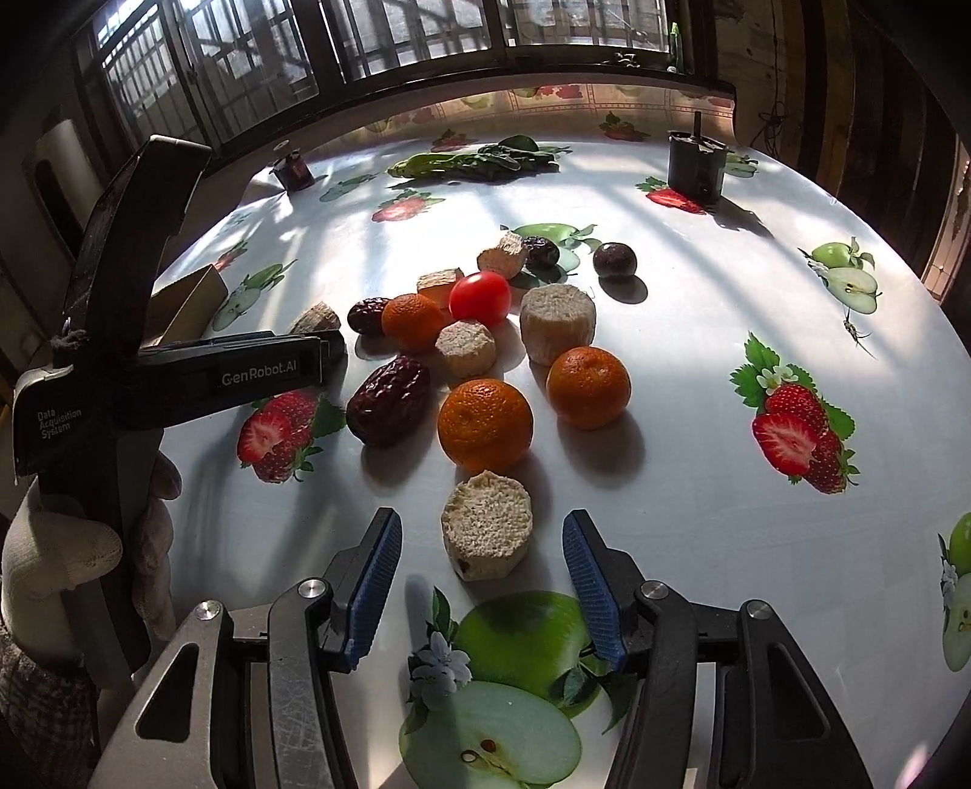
- Ignore everything else; how wide is the tomato seen at 480,297 (mm)?
= 30
- How far off is the orange seen at 487,417 from whoever took this picture (mm)?
= 127
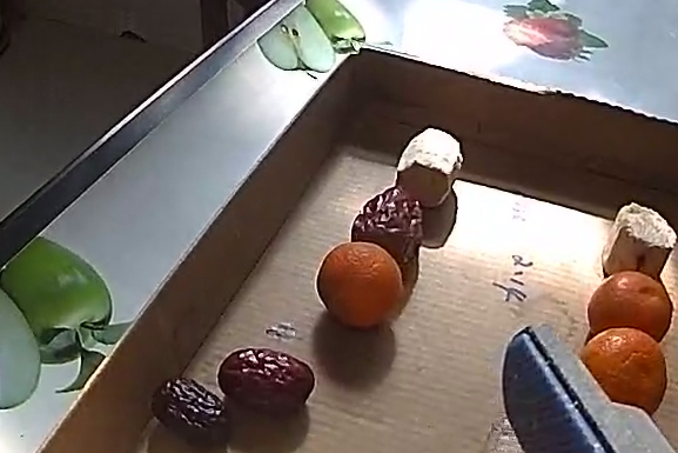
- Ignore everything else; how wide is the orange seen at 361,286 (mm)?
= 31
- How far off is the orange seen at 361,286 from whoever took this picture (mm)?
= 252
